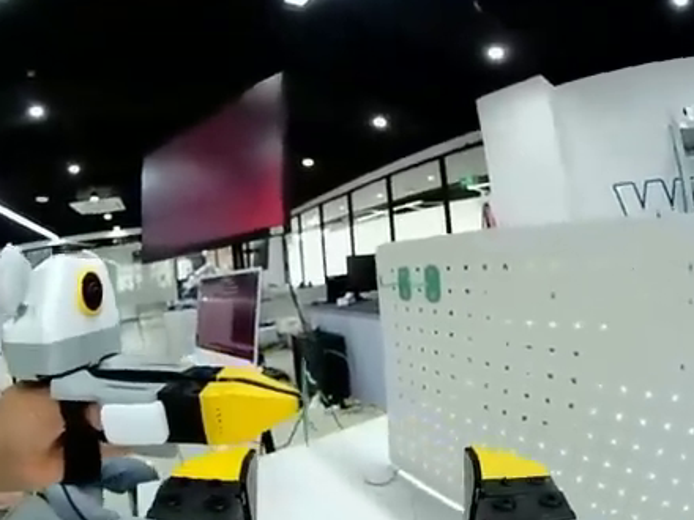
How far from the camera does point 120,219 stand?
504.9cm

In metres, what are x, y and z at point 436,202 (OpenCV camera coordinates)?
(1.140, -0.759, 4.165)

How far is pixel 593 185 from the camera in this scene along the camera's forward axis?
2.04 m

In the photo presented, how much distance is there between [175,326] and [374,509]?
384.5cm

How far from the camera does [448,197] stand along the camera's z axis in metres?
3.98

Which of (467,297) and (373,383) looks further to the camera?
(373,383)

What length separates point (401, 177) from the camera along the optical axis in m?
4.67

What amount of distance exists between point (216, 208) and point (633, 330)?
29.75 inches

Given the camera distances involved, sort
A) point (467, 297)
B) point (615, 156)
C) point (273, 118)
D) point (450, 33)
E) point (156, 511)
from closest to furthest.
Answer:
1. point (156, 511)
2. point (467, 297)
3. point (273, 118)
4. point (615, 156)
5. point (450, 33)

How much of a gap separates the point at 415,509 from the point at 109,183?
5.22m

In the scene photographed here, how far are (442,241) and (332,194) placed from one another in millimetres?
5468

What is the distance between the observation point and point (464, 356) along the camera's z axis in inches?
13.73

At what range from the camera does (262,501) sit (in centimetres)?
39.8

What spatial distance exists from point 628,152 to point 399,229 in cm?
331.6

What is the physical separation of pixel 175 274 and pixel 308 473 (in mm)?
5469

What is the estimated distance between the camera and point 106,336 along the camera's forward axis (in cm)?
16.1

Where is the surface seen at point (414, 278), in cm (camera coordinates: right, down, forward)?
(8.5, 2.2, 41.6)

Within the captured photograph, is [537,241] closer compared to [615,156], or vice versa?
[537,241]

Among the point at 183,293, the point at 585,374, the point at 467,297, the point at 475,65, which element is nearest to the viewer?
the point at 585,374

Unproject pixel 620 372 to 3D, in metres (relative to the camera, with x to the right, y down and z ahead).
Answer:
(0.225, 0.086, 0.193)

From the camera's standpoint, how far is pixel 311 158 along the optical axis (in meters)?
4.78

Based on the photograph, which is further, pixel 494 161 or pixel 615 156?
pixel 494 161

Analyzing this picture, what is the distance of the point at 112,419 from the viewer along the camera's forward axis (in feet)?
0.35
